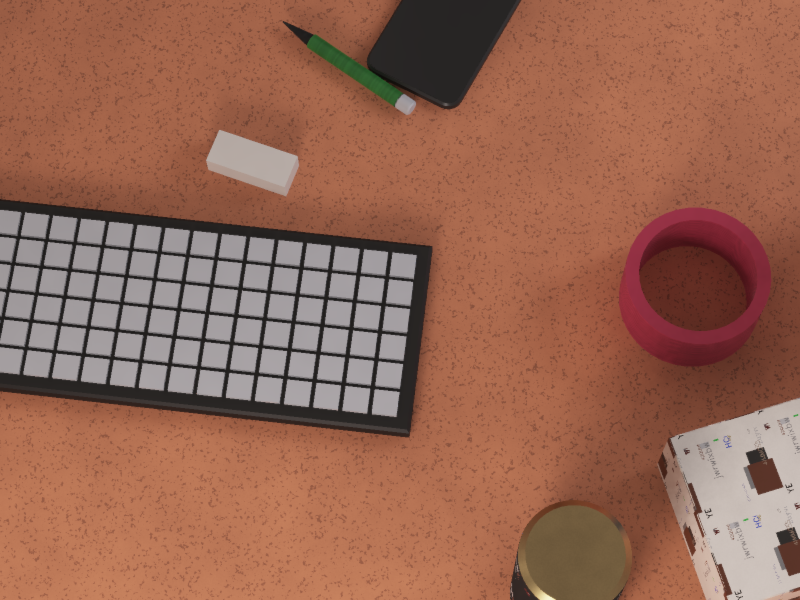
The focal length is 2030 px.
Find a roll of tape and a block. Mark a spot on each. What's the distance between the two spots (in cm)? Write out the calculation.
Roll of tape: at (716, 240), depth ≈ 133.9 cm
Block: at (252, 162), depth ≈ 136.7 cm
Offset in the image plane ≈ 31.2 cm
Depth offset = 136.7 - 133.9 = 2.8 cm
Total distance = √(offset in the image plane² + depth offset²) = √(31.2² + 2.8²) = 31.3 cm
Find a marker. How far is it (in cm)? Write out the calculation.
Pixel: (354, 70)
Edges: (283, 21), (413, 109)
Apparent span = √((413 - 283)² + (109 - 21)²) = 157 px
Real span ≈ 11.3 cm
Depth = focal length · real span / apparent span = 2030 · 11.3 / 157 = 146.1 cm
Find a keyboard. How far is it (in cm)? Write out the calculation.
Pixel: (211, 317)
Edges: (195, 413), (216, 223)
Apparent span = √((216 - 195)² + (413 - 223)²) = 191 px
Real span ≈ 13.1 cm
Depth = focal length · real span / apparent span = 2030 · 13.1 / 191 = 139.2 cm
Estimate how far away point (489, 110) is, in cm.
139.5
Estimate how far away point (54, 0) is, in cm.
142.7
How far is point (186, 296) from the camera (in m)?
1.335
